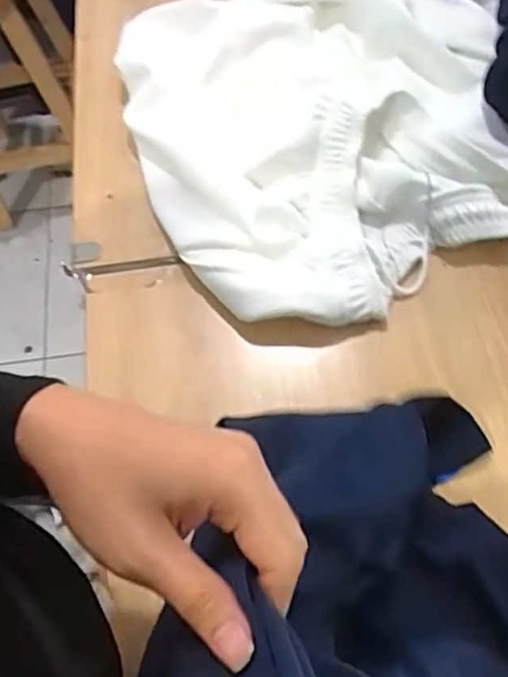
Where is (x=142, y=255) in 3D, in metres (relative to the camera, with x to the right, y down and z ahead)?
(-0.104, -0.078, 0.595)

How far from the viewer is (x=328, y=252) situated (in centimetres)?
55.2

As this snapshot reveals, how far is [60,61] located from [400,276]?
1.333 meters

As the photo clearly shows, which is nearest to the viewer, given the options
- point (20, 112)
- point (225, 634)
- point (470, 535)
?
point (225, 634)

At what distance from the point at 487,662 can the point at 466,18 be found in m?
0.573

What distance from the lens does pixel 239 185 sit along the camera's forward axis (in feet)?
1.849

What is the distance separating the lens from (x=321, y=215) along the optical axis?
56.6 cm

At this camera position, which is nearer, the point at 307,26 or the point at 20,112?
the point at 307,26

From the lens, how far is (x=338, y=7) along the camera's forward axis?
2.144ft

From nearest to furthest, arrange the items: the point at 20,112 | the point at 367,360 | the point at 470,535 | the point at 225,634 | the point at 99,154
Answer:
the point at 225,634 < the point at 470,535 < the point at 367,360 < the point at 99,154 < the point at 20,112

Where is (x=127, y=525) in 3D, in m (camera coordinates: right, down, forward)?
(-0.055, 0.081, 0.284)

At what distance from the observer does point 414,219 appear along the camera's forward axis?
1.842 feet

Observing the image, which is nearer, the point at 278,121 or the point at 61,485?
the point at 61,485

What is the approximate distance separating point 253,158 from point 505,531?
36.5cm

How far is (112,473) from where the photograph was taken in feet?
0.937

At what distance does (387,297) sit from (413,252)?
0.055 metres

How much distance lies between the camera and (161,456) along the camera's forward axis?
0.288 metres

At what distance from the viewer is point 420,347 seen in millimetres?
540

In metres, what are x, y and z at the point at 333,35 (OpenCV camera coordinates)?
(0.084, -0.322, 0.659)

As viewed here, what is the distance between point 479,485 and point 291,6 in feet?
1.672

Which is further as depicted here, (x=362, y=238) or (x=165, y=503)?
(x=362, y=238)

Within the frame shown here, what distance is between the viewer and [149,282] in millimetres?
575

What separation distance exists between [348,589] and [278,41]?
51.5 centimetres
